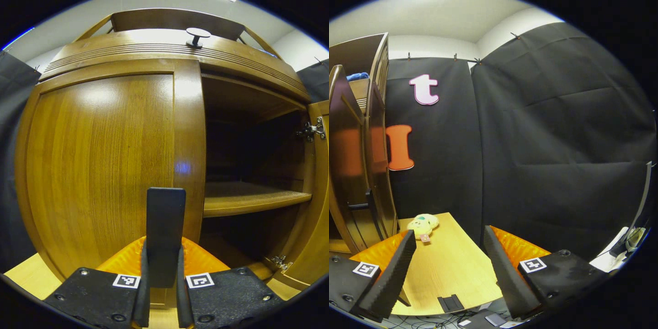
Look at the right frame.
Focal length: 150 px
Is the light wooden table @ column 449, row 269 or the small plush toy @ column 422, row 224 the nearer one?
It looks like the light wooden table is nearer.

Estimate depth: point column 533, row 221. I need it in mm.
Point column 533, row 221 sits about 784 millimetres away.

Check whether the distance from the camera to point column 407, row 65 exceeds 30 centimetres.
Yes.

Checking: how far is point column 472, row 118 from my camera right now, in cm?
104.4 centimetres, roughly.

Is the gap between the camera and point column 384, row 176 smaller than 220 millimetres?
No.

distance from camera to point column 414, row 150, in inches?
Roughly 33.3 inches.

